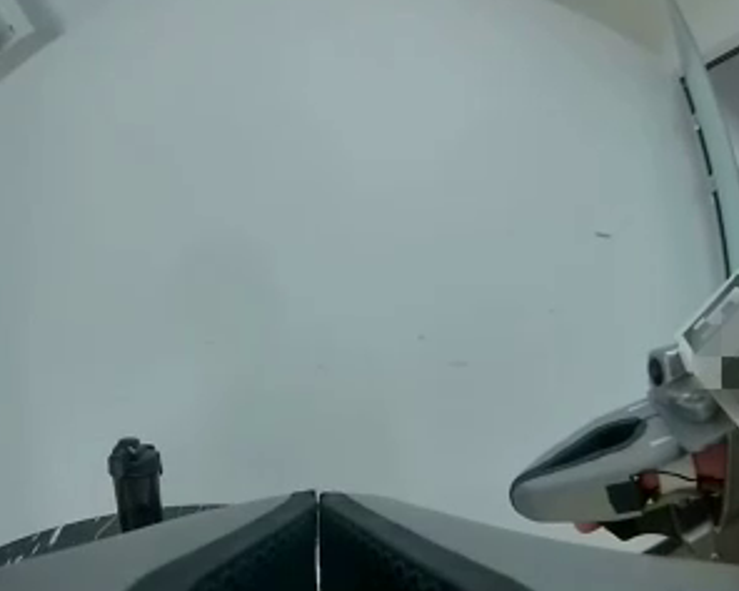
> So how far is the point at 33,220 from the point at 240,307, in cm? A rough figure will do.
It comes to 62 cm.
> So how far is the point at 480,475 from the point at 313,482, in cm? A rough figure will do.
It comes to 50 cm.
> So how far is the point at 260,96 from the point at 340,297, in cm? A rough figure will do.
It comes to 61 cm.
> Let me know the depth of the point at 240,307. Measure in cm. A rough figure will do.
It's roughly 90 cm from the lens.
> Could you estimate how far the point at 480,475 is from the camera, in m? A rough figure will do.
Estimated at 1.04 m.
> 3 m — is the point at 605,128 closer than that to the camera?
yes
